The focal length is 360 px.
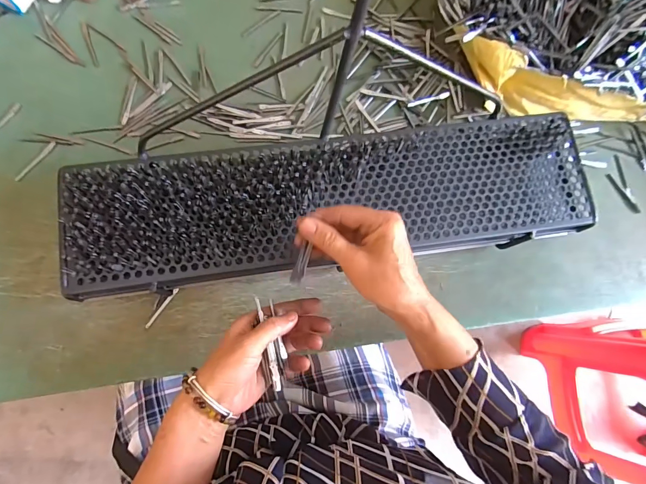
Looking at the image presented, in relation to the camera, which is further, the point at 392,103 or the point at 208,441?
the point at 392,103

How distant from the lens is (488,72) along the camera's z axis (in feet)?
1.680

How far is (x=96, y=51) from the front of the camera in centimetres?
49.4

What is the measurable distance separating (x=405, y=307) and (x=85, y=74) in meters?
0.514

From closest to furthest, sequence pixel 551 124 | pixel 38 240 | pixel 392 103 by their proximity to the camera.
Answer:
pixel 38 240 < pixel 551 124 < pixel 392 103

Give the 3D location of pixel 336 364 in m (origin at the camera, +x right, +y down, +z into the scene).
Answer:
(0.017, 0.168, 0.479)

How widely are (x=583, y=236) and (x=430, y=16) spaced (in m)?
0.390

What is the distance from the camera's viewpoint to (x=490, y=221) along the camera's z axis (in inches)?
17.29

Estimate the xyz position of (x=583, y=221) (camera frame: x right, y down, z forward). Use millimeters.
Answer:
(309, -22, 462)

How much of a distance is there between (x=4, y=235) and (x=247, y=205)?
31.3cm

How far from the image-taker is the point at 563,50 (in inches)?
20.39

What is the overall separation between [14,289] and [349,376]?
0.433m

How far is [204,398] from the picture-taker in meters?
0.296

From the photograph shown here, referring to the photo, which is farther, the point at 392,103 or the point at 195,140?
the point at 392,103

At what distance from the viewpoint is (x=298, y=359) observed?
0.332 m

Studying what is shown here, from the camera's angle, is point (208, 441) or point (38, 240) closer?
point (208, 441)

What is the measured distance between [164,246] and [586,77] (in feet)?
1.858

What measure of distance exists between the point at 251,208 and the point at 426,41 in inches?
15.11

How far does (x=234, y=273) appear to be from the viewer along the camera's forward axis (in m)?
0.387

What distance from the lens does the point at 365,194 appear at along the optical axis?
424 mm

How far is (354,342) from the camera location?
0.456m

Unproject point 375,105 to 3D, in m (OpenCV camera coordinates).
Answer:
(0.071, -0.188, 0.532)

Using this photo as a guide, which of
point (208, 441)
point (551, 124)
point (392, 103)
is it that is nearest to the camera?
point (208, 441)
